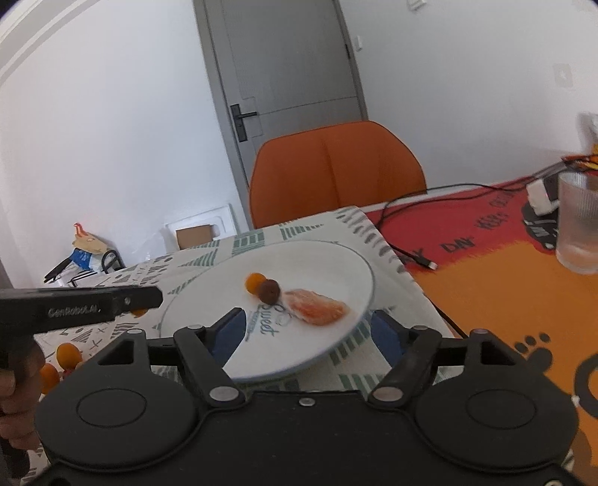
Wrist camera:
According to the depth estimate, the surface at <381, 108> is 133.8 cm from the camera.
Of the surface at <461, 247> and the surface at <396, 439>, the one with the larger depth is the surface at <461, 247>.
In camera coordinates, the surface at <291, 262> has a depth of 32.0 cm.
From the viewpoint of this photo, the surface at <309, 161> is 74.0 cm away.
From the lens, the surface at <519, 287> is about 22.1 cm away.
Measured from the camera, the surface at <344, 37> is 134.6 cm away.
